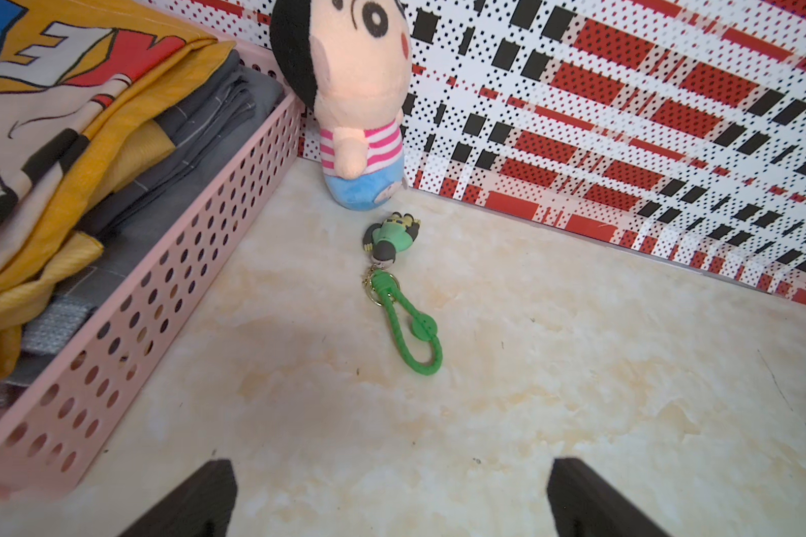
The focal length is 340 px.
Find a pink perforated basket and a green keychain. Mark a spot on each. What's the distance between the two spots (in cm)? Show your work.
Pink perforated basket: at (68, 414), depth: about 15.1 cm
Green keychain: at (391, 237), depth: about 30.9 cm
Gap in the image plane: about 17.0 cm
Depth gap = 30.9 - 15.1 = 15.8 cm
Straight-line distance = sqrt(gap in the image plane^2 + depth gap^2) = sqrt(17.0^2 + 15.8^2) = 23.2 cm
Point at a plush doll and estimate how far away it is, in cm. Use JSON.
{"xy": [340, 31], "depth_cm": 22.2}
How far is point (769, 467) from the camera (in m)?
0.297
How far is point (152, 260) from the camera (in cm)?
16.7
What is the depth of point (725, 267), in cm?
49.3
